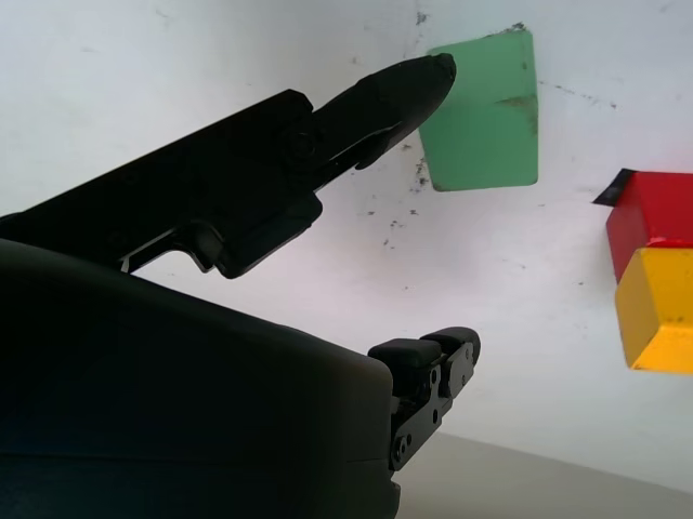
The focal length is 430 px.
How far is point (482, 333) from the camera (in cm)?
41.7
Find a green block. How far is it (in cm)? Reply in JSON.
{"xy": [485, 110], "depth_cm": 16.9}
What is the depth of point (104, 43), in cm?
23.2
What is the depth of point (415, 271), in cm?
35.1
